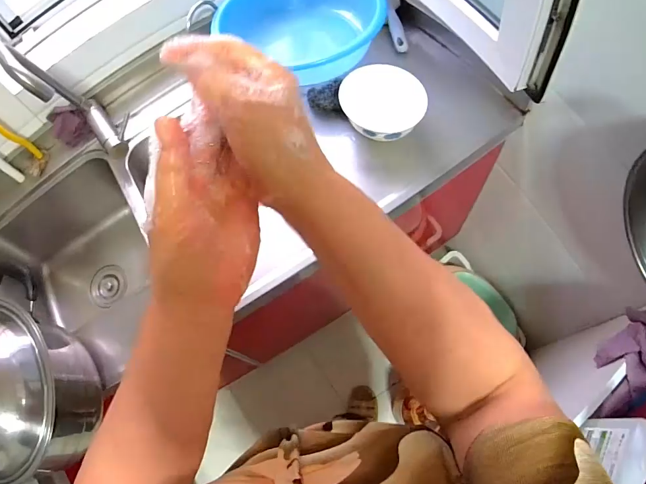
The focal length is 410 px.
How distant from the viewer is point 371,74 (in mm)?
629

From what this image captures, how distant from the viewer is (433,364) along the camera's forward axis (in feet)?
0.831

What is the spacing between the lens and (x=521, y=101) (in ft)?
2.235

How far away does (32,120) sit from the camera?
2.301 feet

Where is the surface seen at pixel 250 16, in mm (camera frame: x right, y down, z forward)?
(-125, -461, 728)

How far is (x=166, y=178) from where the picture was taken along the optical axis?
0.208 m

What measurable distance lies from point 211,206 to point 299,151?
0.069 metres

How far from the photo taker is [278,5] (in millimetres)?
738

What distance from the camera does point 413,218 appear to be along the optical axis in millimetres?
1294

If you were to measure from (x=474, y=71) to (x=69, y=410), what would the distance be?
3.008 feet

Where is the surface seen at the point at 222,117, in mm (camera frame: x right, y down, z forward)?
(-57, -75, 229)

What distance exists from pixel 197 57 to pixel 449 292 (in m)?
0.218

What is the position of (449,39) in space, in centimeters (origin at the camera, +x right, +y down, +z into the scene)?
(28.9, -42.1, 75.9)

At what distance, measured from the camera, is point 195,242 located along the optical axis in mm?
218

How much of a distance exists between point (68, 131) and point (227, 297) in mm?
723

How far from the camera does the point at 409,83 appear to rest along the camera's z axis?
622 mm
